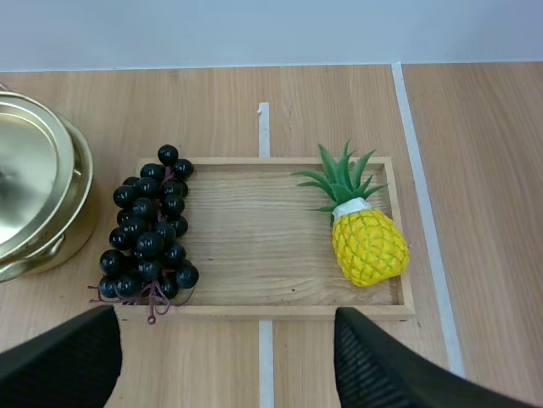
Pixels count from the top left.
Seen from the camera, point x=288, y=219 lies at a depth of 39 centimetres.
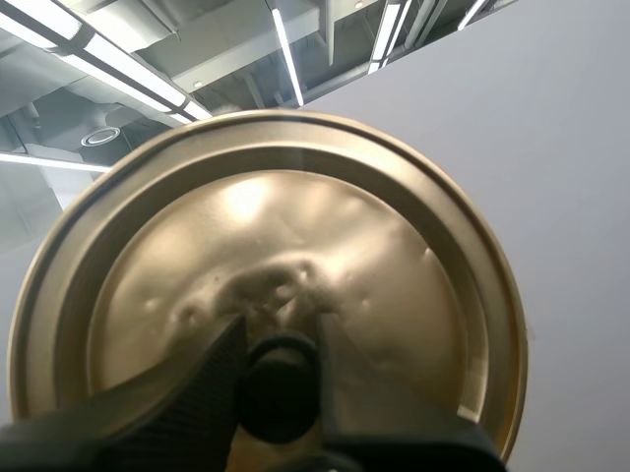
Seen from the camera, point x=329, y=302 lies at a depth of 14 centimetres.
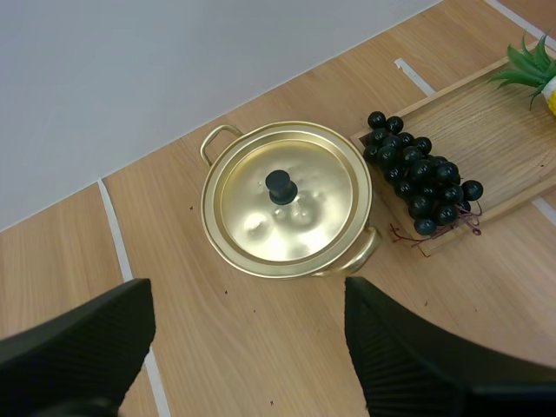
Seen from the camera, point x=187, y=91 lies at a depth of 43 centimetres.
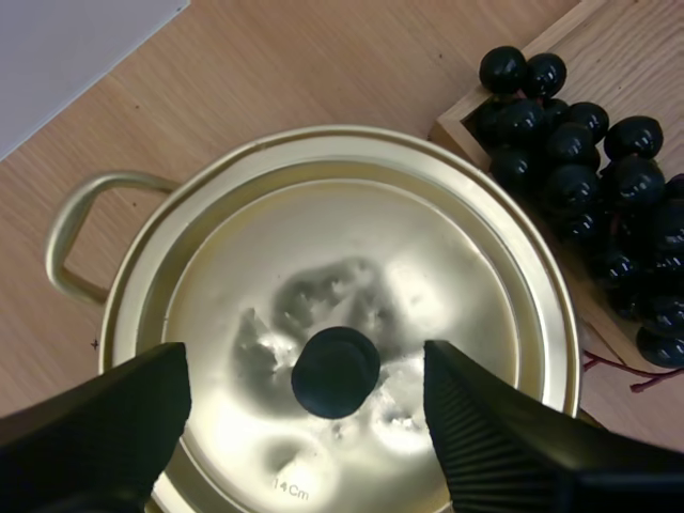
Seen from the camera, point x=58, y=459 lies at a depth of 7 centimetres.
